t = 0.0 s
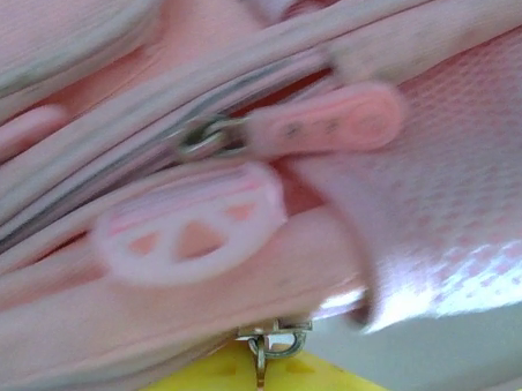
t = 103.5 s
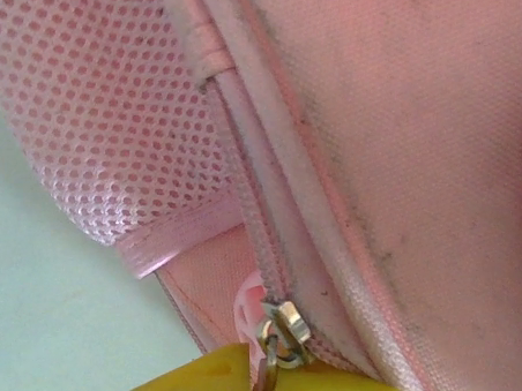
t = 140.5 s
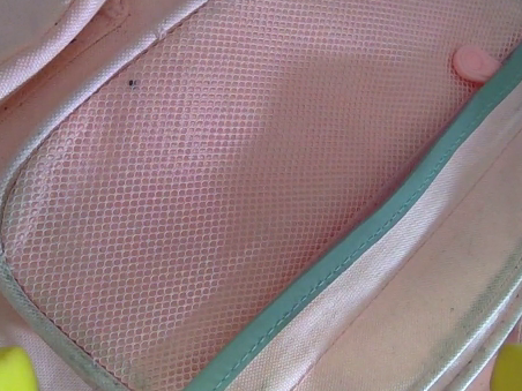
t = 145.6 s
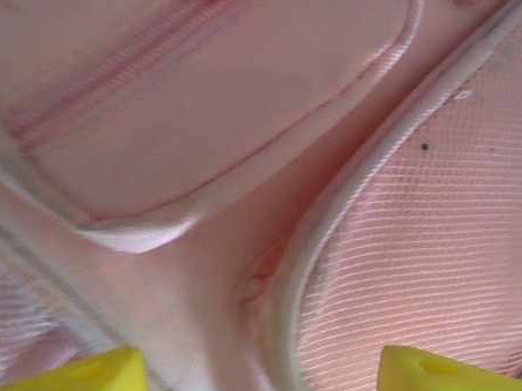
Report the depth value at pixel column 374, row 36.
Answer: 4.5 inches
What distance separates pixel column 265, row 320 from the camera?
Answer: 4.2 inches
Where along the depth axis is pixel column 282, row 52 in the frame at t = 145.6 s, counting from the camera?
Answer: 4.2 inches
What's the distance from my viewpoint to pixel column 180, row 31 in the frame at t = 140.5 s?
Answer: 5.6 inches
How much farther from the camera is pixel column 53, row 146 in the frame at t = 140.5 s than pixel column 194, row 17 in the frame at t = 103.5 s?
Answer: 2.2 inches
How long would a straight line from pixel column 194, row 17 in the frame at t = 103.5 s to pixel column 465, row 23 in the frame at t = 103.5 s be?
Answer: 1.9 inches
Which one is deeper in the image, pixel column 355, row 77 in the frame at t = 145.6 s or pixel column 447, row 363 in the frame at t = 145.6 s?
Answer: pixel column 355, row 77 in the frame at t = 145.6 s
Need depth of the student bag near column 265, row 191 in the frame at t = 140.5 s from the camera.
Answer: 5.8 inches
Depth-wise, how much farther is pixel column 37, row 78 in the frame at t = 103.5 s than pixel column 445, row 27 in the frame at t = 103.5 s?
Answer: 1.1 inches
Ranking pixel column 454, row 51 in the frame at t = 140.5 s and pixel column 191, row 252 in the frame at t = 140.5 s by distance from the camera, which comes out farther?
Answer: pixel column 454, row 51 in the frame at t = 140.5 s
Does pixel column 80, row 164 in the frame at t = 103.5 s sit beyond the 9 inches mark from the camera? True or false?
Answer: false
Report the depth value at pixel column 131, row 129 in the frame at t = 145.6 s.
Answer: 3.8 inches
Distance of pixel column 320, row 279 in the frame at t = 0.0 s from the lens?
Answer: 3.0 inches
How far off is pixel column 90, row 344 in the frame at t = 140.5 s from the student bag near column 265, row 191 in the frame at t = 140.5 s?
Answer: 2.7 inches
